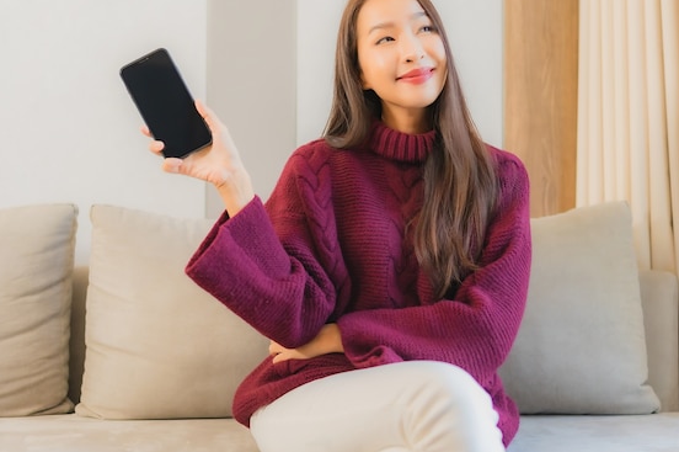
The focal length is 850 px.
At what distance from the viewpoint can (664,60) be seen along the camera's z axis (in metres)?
2.08

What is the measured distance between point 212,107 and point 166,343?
780 millimetres

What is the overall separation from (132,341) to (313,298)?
55 centimetres

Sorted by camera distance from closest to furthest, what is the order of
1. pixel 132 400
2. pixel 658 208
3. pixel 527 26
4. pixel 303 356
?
pixel 303 356 < pixel 132 400 < pixel 658 208 < pixel 527 26

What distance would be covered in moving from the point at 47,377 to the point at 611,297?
4.03 feet

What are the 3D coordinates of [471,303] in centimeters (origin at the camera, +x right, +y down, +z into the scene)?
(22, 13, 141)

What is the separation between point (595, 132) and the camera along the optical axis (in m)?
2.36

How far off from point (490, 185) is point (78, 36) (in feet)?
4.12

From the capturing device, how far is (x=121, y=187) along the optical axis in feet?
7.35

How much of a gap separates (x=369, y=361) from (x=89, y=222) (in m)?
1.16

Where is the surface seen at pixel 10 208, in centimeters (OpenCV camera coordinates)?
(-73, -4, 188)

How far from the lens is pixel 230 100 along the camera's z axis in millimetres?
2294

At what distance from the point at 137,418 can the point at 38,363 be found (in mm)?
241

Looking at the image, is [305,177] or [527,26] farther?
[527,26]

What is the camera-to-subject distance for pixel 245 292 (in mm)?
1289

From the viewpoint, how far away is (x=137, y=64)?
1317 millimetres

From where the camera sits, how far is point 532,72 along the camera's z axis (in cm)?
247

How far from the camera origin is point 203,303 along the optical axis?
1787 mm

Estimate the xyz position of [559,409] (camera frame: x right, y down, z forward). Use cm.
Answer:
(47, 39, 183)

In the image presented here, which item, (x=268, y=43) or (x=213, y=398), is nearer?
(x=213, y=398)

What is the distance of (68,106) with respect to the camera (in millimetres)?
2226

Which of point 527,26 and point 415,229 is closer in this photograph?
point 415,229

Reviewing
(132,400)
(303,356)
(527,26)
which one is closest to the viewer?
(303,356)
